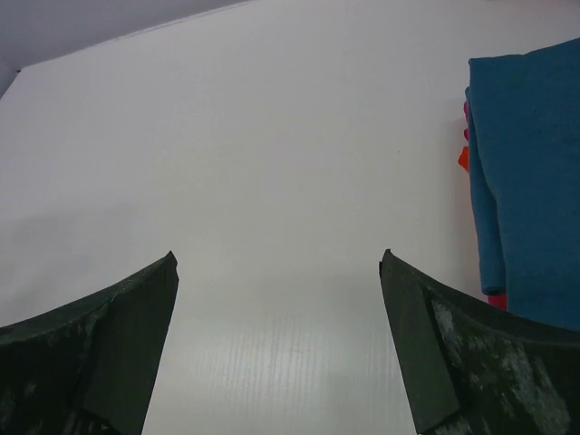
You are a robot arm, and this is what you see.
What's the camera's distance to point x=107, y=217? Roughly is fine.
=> 42 centimeters
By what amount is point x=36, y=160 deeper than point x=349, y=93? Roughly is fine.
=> 14 centimeters
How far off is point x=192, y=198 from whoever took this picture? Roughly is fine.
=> 39 centimeters
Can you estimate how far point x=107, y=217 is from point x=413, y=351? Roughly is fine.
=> 40 centimeters
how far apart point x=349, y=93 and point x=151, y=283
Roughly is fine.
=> 34 centimeters
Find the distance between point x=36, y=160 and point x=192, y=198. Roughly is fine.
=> 32 centimeters
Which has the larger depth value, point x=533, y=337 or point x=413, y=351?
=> point x=413, y=351
